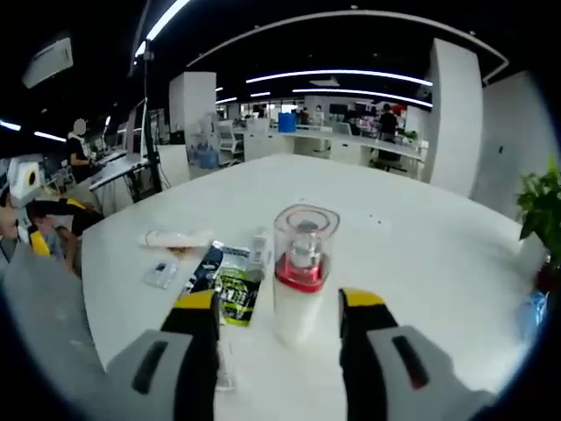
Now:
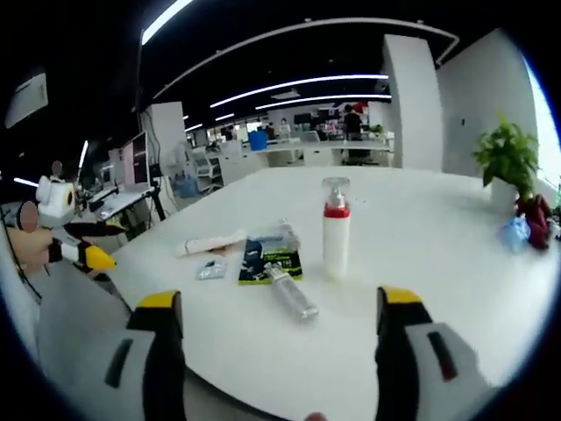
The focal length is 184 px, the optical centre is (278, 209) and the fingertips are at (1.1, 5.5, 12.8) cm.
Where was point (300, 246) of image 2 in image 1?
[263, 278]
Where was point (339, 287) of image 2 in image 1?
[291, 355]
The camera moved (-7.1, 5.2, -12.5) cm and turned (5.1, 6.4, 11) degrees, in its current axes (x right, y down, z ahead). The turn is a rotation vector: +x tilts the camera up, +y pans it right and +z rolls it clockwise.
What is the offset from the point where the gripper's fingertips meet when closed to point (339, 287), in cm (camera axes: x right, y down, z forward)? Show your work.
In image 1: (291, 355)
Lens distortion: too large to triangulate
Depth ≈ 26.9 cm
Right of the camera ≈ 9.9 cm
Down from the camera ≈ 12.7 cm
From the fingertips = (right, down, depth) - fingertips = (9.9, 12.7, 26.9) - (1.1, 5.5, 12.8) = (8.8, 7.2, 14.1) cm
Would closing now pinch that exact spot? no
